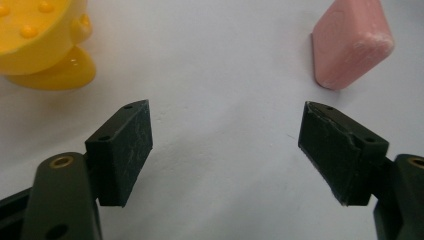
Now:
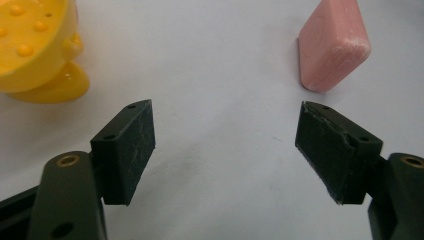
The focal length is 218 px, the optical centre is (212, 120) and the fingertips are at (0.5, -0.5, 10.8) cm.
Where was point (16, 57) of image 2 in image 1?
[18, 38]
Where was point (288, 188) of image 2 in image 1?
[301, 187]
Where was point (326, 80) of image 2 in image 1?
[343, 77]
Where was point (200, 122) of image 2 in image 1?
[212, 116]
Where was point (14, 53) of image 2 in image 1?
[16, 33]
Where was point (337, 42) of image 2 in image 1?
[359, 37]
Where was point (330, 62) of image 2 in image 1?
[350, 58]
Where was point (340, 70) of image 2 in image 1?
[360, 66]
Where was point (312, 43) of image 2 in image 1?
[329, 38]
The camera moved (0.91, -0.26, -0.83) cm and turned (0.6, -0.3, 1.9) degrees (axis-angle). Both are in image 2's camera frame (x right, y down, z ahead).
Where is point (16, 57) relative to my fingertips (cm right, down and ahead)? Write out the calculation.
Match in image 1: (18, 38)
Lens distortion: small
Without the rotation = (18, 38) rotated by (-0.6, 0.3, -1.9) degrees = (18, 47)
Shift in y = 47 − 57 = -10 px
Pixels from centre = 47 − 120 = -73 px
Depth = (focal length × move down − pixels from centre × move ahead) / shift = (218 × (-0.26) − (-73) × (-0.83)) / (-10) = (-56.68 − 60.59) / (-10) = -117.27 / (-10) = 11.7 cm
Right of the camera = (x − centre x) × depth / focal length = (16 − 212) × 11.7 / 218 = -10.5 cm
Down from the camera = (y − centre y) × depth / focal length = (57 − 120) × 11.7 / 218 = -3.4 cm
Offset = (right, down, depth) − fingertips = (-10.5, -3.4, 11.7) − (0.5, -0.5, 10.8) = (-11.0, -2.9, 0.9) cm
Between the fingers? no
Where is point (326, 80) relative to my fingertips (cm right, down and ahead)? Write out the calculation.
Match in image 1: (343, 77)
Lens distortion: small
Without the rotation = (343, 77) rotated by (-0.6, 0.3, -1.9) degrees = (343, 75)
Shift in x = 343 − 326 = 17 px
Pixels from centre = 343 − 212 = 131 px
Depth = (focal length × move right − pixels from centre × move ahead) / shift = (218 × 0.91 − 131 × (-0.83)) / 17 = (198.38 − (-108.73)) / 17 = 307.11 / 17 = 18.1 cm
Right of the camera = (x − centre x) × depth / focal length = (326 − 212) × 18.1 / 218 = 9.5 cm
Down from the camera = (y − centre y) × depth / focal length = (80 − 120) × 18.1 / 218 = -3.3 cm
Offset = (right, down, depth) − fingertips = (9.5, -3.3, 18.1) − (0.5, -0.5, 10.8) = (9.0, -2.8, 7.3) cm
Between the fingers? no
